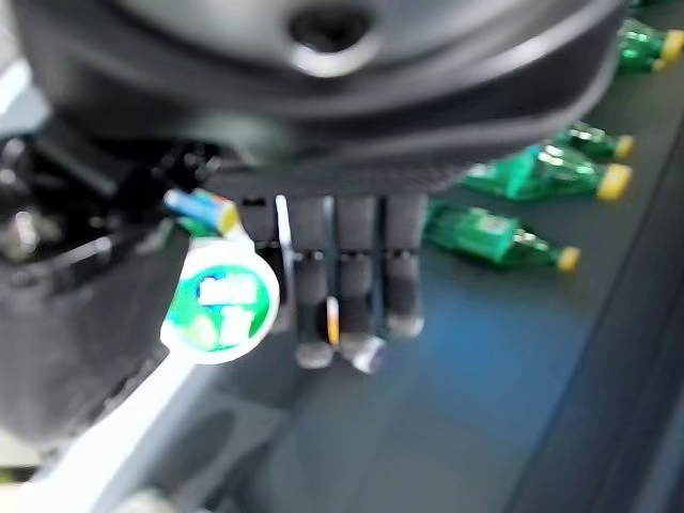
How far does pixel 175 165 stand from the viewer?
6.6 centimetres

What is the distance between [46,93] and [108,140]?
0.010 meters

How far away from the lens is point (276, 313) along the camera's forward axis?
0.448 ft

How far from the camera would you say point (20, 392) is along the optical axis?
0.072 m

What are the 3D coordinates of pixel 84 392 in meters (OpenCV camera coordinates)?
(-0.060, 0.031, 0.079)

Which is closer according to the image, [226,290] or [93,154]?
[93,154]

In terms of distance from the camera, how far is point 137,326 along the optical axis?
0.080 metres

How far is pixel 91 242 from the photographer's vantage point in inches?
2.45

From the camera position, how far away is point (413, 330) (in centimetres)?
13.3

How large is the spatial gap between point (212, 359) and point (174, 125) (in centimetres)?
9.4

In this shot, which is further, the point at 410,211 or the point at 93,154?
the point at 410,211

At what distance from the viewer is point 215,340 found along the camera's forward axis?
12.3 centimetres

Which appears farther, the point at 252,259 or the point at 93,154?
the point at 252,259

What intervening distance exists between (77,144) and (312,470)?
0.490 metres

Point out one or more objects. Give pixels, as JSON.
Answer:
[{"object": "cup", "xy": [218, 301]}]

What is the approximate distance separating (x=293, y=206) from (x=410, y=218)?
0.145 ft

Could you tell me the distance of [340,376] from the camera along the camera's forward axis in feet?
1.627

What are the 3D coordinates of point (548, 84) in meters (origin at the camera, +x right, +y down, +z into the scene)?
(0.031, -0.026, 0.047)
